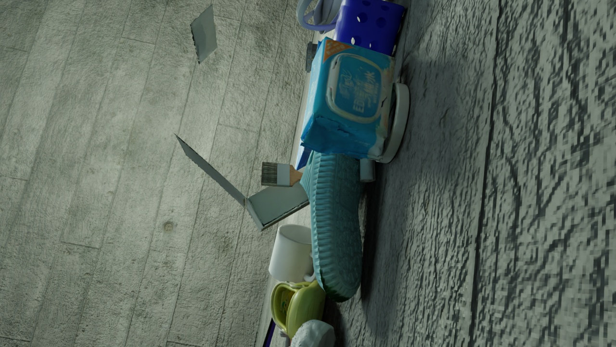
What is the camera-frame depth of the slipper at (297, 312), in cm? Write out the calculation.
Edge pixels: (290, 282), (290, 339)
Real size parallel to the image plane ≈ 8.6 cm
Size in pixels = 339 - 282 = 57 px
Focal length ≈ 440 px
Distance from the camera = focal length * real size / size in pixels = 440 * 8.6 / 57 = 66.4 cm
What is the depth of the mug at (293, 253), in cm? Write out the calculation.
Edge pixels: (290, 224), (290, 282)
Real size parallel to the image plane ≈ 11.4 cm
Size in pixels = 282 - 224 = 58 px
Distance from the camera = focal length * real size / size in pixels = 440 * 11.4 / 58 = 86.5 cm
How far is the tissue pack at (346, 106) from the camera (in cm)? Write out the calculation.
Edge pixels: (358, 46), (341, 154)
Real size parallel to the image plane ≈ 12.3 cm
Size in pixels = sqrt((358 - 341)^2 + (154 - 46)^2) = 109 px
Distance from the camera = focal length * real size / size in pixels = 440 * 12.3 / 109 = 49.7 cm
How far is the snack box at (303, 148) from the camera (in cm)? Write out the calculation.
Edge pixels: (307, 108), (297, 170)
Real size parallel to the image plane ≈ 17.8 cm
Size in pixels = sqrt((307 - 297)^2 + (170 - 108)^2) = 63 px
Distance from the camera = focal length * real size / size in pixels = 440 * 17.8 / 63 = 124.3 cm
